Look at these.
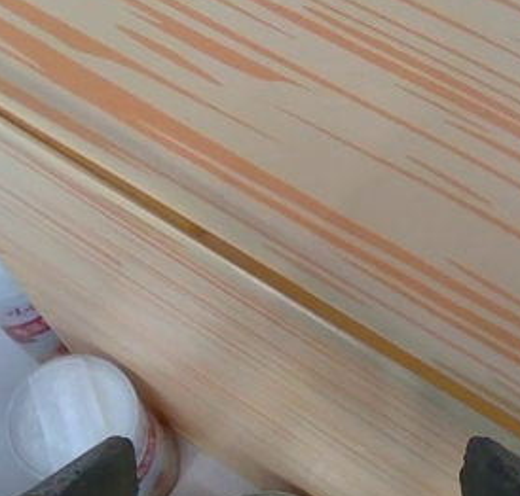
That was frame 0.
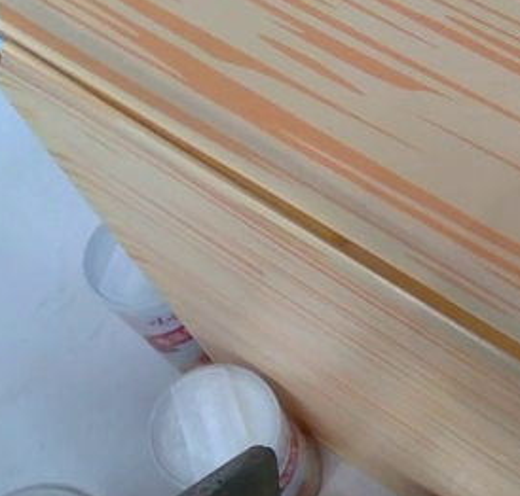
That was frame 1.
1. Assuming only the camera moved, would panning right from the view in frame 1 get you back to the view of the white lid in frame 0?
yes
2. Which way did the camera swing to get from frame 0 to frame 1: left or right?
left
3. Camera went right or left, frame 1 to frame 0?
right
